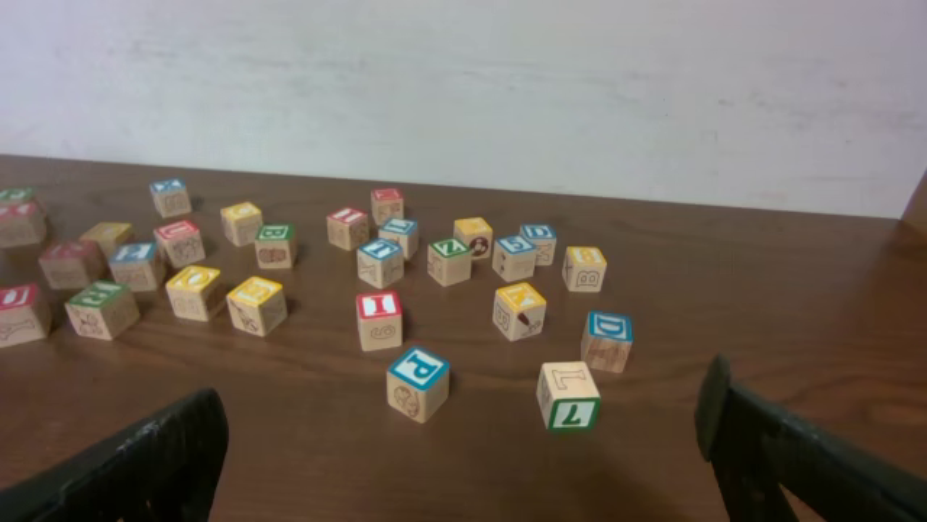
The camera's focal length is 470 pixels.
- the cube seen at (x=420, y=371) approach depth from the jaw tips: 16.4 cm
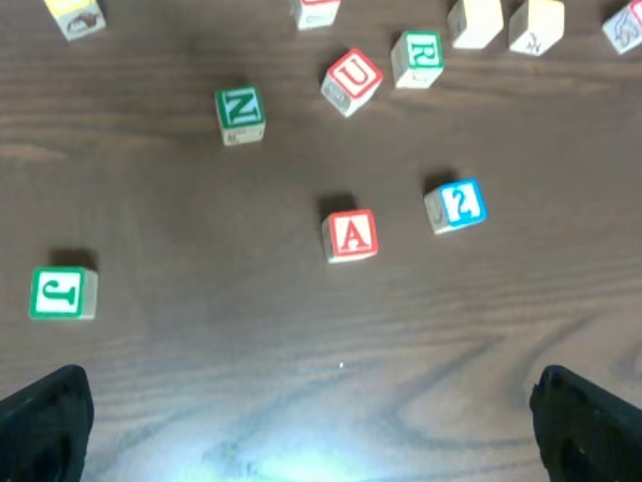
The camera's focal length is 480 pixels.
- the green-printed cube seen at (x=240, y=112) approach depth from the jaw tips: 25.0 cm
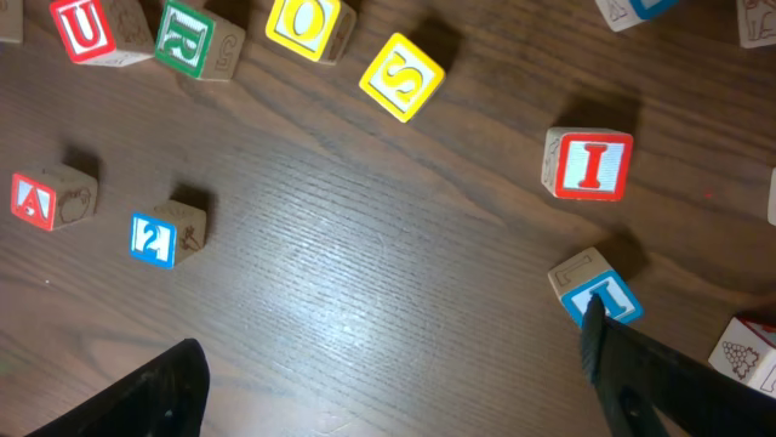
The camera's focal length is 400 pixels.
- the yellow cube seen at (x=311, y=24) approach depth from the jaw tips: 12.6 cm
